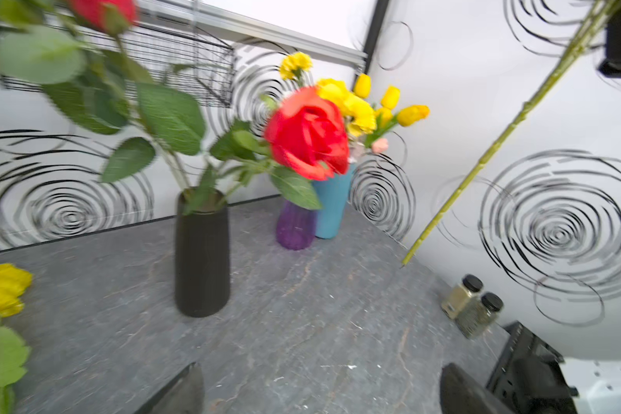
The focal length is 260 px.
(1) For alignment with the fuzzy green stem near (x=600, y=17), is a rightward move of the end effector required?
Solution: Yes
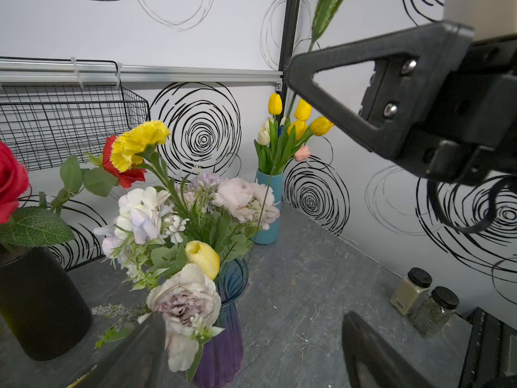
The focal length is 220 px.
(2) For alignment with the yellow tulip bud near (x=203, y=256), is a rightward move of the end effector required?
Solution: No
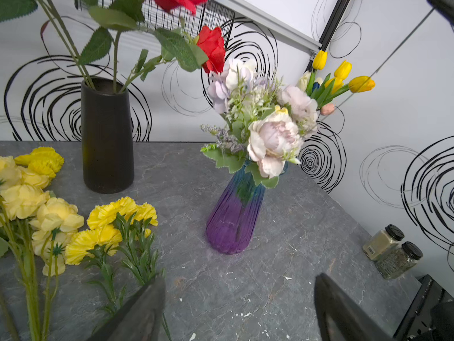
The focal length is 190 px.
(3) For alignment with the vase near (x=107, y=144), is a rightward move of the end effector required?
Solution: No
